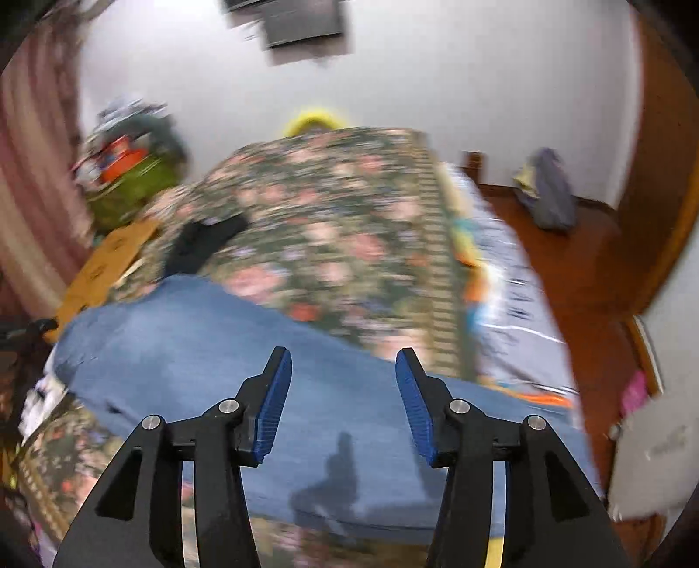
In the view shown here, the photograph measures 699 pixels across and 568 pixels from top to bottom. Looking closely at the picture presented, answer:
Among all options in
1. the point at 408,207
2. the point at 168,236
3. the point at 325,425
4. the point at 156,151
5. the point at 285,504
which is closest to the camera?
the point at 285,504

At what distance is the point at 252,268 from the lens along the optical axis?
1.143 ft

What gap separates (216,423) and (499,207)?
1655 millimetres

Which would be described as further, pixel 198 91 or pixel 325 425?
pixel 198 91

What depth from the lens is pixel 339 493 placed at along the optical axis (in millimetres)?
162

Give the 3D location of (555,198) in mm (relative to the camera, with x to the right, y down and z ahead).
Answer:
(1172, -503, 1070)

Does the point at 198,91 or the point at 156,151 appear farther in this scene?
the point at 156,151

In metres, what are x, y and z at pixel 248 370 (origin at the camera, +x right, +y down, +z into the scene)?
(-0.088, 0.076, 0.237)

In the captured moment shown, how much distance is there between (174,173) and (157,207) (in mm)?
828

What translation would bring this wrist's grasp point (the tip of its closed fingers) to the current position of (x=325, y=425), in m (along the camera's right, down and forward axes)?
(-0.015, 0.076, 0.075)

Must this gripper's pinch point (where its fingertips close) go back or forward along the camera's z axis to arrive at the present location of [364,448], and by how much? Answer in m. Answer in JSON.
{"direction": "forward", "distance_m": 0.061}

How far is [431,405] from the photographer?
77 millimetres

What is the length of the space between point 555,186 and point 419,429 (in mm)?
1637

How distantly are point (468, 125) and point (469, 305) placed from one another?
1303mm

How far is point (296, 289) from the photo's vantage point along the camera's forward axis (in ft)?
1.115

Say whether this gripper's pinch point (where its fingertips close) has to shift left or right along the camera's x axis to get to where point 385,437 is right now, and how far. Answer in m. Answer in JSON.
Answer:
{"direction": "right", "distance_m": 0.035}

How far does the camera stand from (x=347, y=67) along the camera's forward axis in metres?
1.004

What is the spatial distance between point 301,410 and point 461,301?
10.31 inches

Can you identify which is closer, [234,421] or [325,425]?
[234,421]

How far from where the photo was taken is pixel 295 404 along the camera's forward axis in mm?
217

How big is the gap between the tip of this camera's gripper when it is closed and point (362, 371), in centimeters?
12.1

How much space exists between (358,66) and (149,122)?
1.224 m

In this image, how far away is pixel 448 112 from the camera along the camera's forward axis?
111.5cm

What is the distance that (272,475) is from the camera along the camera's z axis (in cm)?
16.5

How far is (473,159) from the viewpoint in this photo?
0.735 metres

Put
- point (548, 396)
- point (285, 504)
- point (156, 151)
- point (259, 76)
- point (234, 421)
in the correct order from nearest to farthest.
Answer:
1. point (234, 421)
2. point (285, 504)
3. point (548, 396)
4. point (259, 76)
5. point (156, 151)

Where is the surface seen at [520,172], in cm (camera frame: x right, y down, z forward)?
(106.4, -69.7, 123.0)
